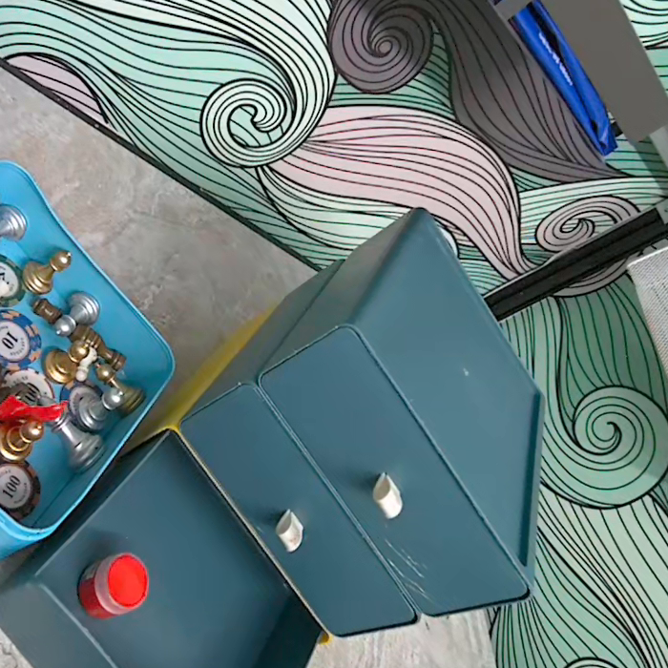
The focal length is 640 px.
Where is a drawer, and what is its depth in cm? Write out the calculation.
Pixel: (244, 447)
Edge pixels: (212, 401), (377, 629)
Apparent span = sqrt((377 - 212)^2 + (629 - 401)^2) = 281 px
Physical span: about 18.3 cm
Depth = focal length * physical span / apparent span = 640 * 18.3 / 281 = 41.7 cm
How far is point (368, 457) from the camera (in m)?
0.373
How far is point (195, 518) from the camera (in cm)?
51.0
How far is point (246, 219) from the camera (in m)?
0.782
